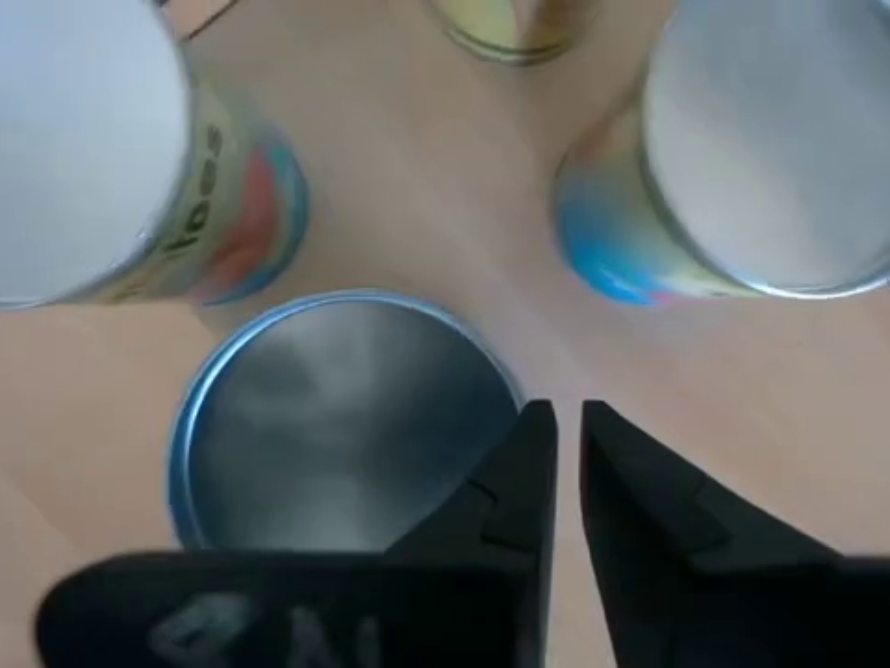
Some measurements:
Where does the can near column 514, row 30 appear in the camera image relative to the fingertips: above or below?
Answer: above
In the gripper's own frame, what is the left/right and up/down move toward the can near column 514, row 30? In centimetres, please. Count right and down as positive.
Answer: [-0.6, -7.8]
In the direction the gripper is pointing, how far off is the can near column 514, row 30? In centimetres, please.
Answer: 11.3
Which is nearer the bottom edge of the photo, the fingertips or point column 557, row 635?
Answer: point column 557, row 635
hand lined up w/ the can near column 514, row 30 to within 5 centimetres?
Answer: no
